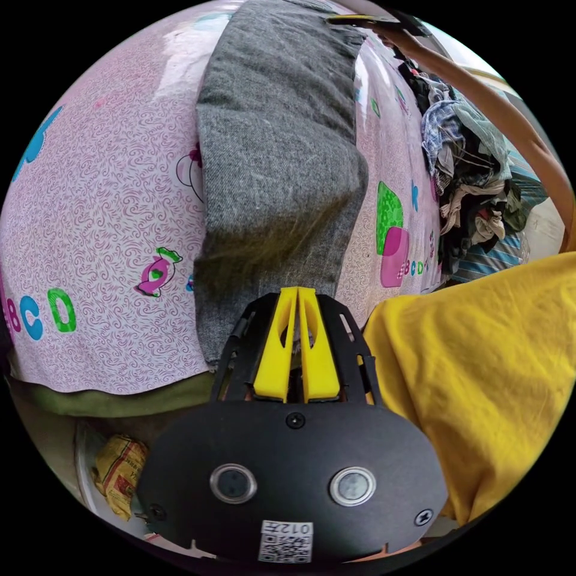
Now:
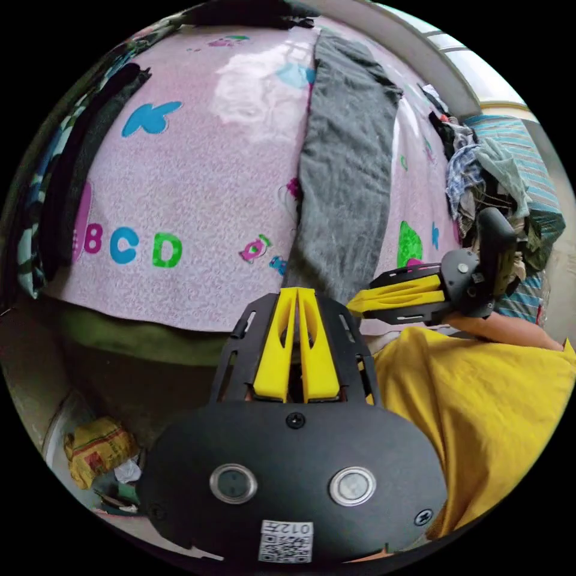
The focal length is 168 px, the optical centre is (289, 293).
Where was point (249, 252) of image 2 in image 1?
[151, 281]
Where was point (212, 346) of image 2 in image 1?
[157, 398]
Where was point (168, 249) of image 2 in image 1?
[63, 308]
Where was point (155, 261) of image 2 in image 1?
[59, 326]
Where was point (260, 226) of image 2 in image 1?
[156, 235]
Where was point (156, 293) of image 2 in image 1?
[77, 361]
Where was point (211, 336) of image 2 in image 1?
[150, 391]
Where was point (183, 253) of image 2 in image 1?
[75, 310]
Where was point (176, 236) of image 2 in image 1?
[62, 289]
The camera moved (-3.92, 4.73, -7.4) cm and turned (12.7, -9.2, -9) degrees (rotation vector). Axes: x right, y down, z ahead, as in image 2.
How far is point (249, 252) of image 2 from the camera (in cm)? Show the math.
In image 1: (151, 281)
Lens distortion: too large to triangulate
Estimated depth ~ 18.8 cm
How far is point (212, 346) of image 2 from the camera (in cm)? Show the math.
In image 1: (157, 398)
Lens distortion: too large to triangulate
Estimated depth ~ 19.1 cm
